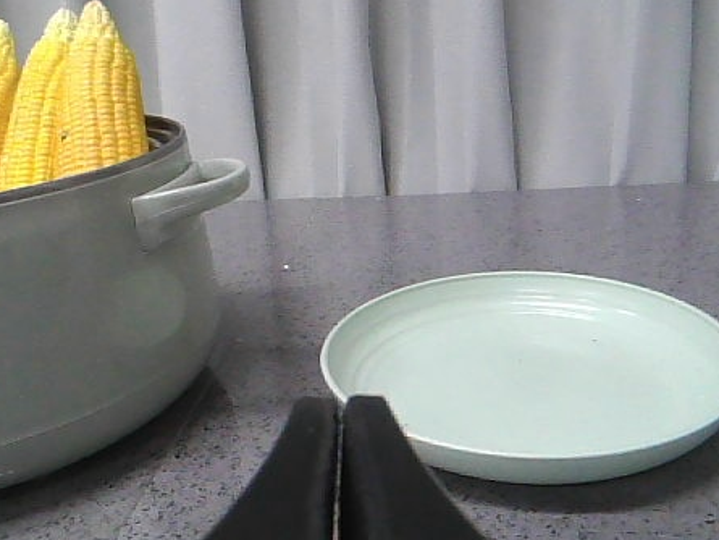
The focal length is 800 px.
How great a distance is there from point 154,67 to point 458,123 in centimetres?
30.3

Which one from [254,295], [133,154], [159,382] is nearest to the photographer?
[159,382]

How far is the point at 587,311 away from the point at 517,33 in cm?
37.5

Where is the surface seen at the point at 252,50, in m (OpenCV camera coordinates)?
(-0.103, -0.212, 0.770)

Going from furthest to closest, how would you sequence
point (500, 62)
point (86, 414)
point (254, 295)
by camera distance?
point (500, 62), point (254, 295), point (86, 414)

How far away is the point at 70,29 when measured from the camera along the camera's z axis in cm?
47.7

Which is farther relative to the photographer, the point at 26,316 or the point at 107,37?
the point at 107,37

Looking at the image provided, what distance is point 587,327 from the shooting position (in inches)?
17.59

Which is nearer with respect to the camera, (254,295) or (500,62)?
(254,295)

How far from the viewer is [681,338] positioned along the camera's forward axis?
407 millimetres

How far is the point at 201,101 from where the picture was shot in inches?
30.70

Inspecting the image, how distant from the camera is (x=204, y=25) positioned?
2.467 feet

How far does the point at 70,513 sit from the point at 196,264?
0.409ft

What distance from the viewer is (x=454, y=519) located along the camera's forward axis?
0.084 meters

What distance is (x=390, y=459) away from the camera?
0.316 ft

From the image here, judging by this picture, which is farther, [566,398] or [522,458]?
[566,398]

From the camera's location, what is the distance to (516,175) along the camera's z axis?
781 mm

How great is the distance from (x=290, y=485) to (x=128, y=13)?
76.6 cm

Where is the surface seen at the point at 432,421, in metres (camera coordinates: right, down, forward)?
(0.034, 0.070, 0.374)

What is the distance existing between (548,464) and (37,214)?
0.218m

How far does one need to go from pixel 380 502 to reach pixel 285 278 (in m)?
0.510

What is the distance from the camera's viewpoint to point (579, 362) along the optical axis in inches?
16.51

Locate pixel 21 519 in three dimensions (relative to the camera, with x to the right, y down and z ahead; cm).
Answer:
(-14.1, 10.4, 33.6)
